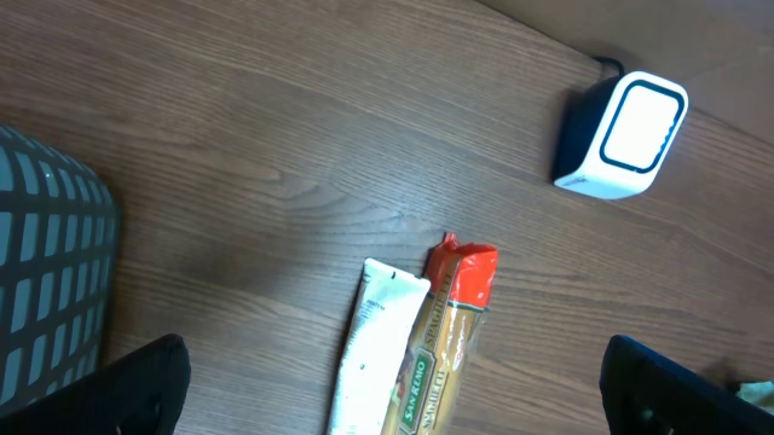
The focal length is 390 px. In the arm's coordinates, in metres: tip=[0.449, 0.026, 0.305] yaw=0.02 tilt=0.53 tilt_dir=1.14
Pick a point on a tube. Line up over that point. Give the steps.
Tube: pixel (393, 291)
Where the gripper would land: (311, 257)
Error right in the image ≈ 0.079 m
Error up in the image ≈ -0.033 m
Image right, in the arm's axes = (cos(yaw), sin(yaw)) = (cos(0.02), sin(0.02)) = (1.000, 0.020)
Image up, in the arm's axes = (-sin(yaw), cos(yaw)) = (-0.020, 1.000)
Move = error right × image right + error up × image up = 0.079 × (1.000, 0.020) + (-0.033) × (-0.020, 1.000) = (0.080, -0.031) m
Target = tip + move = (0.449, 0.026) + (0.080, -0.031) = (0.529, -0.005) m
Length of the move = √(0.080² + (-0.031)²) = 0.086 m
Lined up before the move (within 0.02 m)? 0.086 ≥ 0.02, so no
